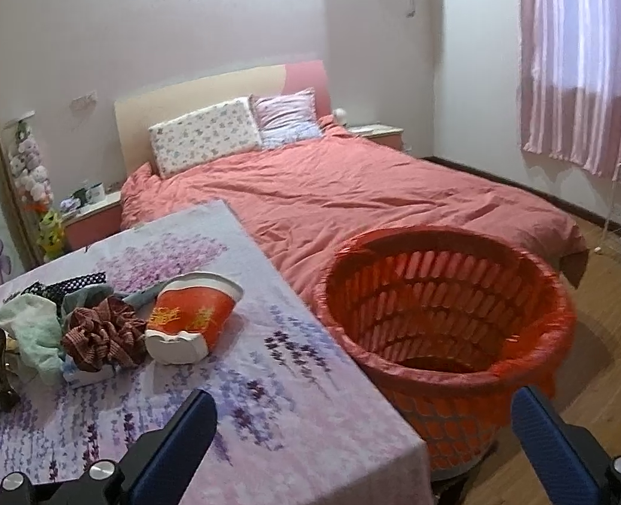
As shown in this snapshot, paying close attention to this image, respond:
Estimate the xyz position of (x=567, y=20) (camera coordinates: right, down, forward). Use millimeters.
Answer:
(1522, -1554, 1571)

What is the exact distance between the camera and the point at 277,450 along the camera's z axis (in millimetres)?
206

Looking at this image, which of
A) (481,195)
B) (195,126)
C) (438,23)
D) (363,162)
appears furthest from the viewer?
(438,23)

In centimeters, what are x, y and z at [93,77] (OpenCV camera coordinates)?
(-142.4, -113.2, 186.8)

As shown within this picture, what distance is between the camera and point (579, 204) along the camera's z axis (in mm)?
2033

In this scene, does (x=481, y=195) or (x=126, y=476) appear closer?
(x=126, y=476)

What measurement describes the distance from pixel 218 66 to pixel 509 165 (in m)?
2.252

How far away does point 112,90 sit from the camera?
6.442 feet

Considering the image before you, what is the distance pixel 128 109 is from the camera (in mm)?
2003

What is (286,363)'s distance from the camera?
0.903 ft

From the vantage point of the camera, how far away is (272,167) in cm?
188.3

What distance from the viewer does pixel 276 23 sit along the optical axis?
88.24 inches

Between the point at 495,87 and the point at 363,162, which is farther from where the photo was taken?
the point at 495,87

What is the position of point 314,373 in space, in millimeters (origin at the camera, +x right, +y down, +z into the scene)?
(2, 89, 262)

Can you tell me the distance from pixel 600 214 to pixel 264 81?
2.427 m

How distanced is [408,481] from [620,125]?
2.369 m

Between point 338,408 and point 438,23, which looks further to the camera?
point 438,23

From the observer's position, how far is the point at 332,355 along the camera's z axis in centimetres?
27.5

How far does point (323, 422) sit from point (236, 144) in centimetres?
214.4

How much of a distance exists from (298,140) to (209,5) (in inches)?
46.20

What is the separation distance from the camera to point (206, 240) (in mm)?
506

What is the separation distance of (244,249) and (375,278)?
17.1 cm

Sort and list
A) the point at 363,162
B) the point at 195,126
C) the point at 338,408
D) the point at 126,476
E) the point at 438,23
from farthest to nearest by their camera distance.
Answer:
the point at 438,23, the point at 195,126, the point at 363,162, the point at 338,408, the point at 126,476
